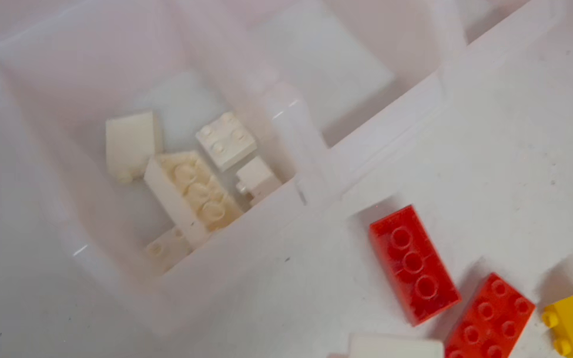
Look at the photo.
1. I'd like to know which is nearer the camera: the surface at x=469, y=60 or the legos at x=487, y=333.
Measured from the camera, the closer of the surface at x=469, y=60 and the legos at x=487, y=333 is the legos at x=487, y=333.
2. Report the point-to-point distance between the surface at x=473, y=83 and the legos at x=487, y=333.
The distance separating the surface at x=473, y=83 and the legos at x=487, y=333 is roughly 160 mm.
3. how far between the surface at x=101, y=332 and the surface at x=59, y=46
The vector from the surface at x=101, y=332 to the surface at x=59, y=46 has a length of 166 mm.
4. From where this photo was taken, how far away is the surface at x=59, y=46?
In camera coordinates, the surface at x=59, y=46 has a depth of 276 mm.
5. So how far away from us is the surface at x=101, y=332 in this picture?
In camera coordinates, the surface at x=101, y=332 has a depth of 268 mm.
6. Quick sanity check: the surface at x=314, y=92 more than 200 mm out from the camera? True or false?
true
